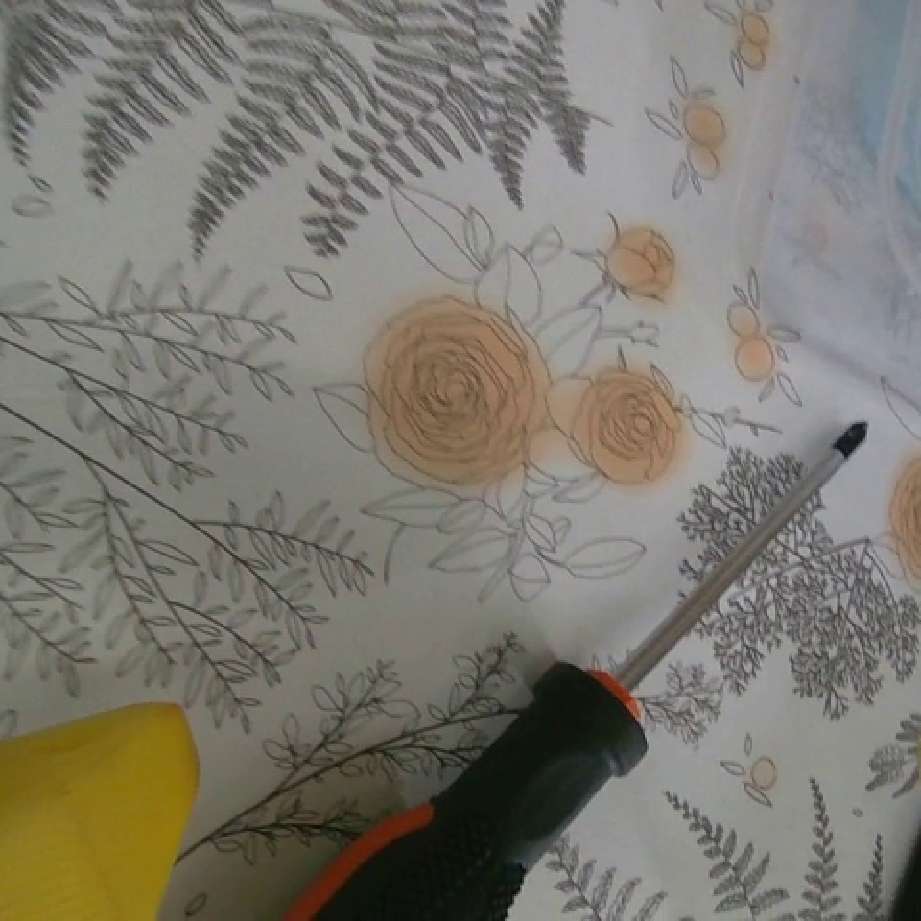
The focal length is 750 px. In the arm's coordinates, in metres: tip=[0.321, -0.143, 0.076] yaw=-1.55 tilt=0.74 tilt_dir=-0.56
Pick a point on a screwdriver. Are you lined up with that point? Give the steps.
Screwdriver: pixel (449, 858)
Where the gripper would land if it went straight down: (422, 678)
Error right in the picture: about -0.003 m
Error up in the picture: about -0.026 m
Picture right, in the arm's axes = (cos(yaw), sin(yaw)) = (cos(-1.55), sin(-1.55)) = (0.021, -1.000)
Picture up, in the arm's axes = (-sin(yaw), cos(yaw)) = (1.000, 0.021)
Move = error right * picture right + error up * picture up = -0.003 * (0.021, -1.000) + (-0.026) * (1.000, 0.021) = (-0.026, 0.002) m
Target = tip + move = (0.321, -0.143) + (-0.026, 0.002) = (0.295, -0.141) m
Length of the move = sqrt((-0.026)^2 + 0.002^2) = 0.026 m
Lined up (within 0.02 m)? 0.026 >= 0.02, so no
